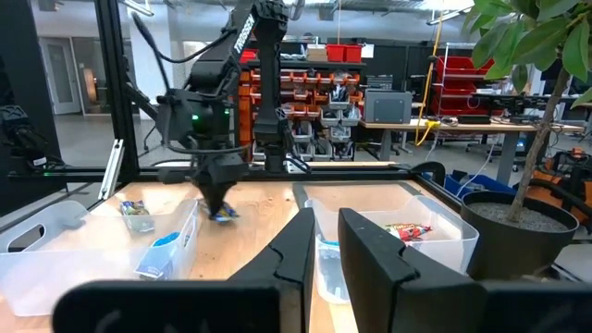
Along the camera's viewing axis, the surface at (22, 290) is 12.0 in out.
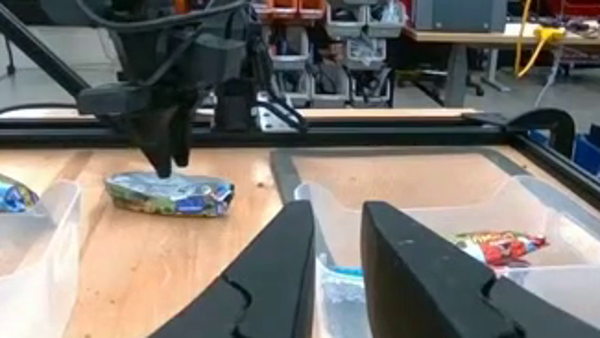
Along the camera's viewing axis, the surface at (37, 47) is 28.0 in out.
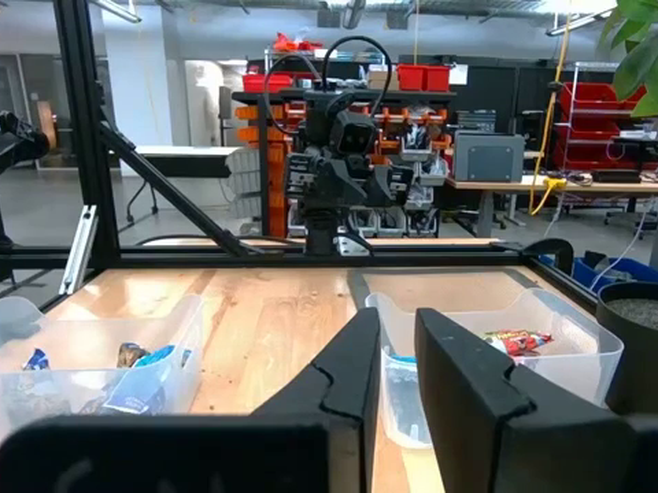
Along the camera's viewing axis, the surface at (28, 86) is 171.1 in out.
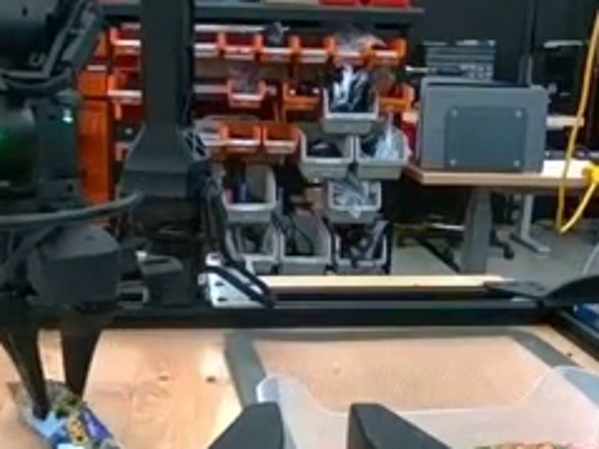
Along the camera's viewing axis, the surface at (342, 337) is 29.8 in out.
